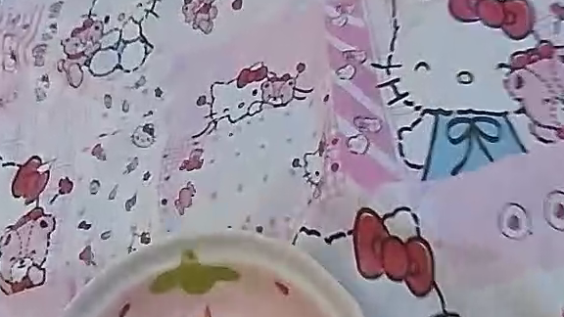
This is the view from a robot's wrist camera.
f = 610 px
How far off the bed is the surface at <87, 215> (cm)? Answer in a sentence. It's 0.0 cm up.
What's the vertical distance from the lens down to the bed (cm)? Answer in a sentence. It's 24.3 cm up.
